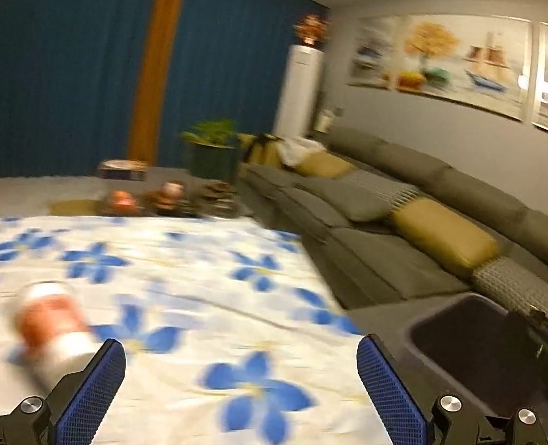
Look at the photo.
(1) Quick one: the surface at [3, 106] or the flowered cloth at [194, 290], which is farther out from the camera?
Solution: the surface at [3, 106]
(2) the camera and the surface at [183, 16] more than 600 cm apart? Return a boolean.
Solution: false
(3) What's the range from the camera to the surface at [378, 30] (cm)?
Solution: 249 cm
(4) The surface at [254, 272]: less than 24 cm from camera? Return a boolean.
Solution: false
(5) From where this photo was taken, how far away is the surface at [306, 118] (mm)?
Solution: 3223 mm
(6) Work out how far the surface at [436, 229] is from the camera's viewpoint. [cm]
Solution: 155 cm
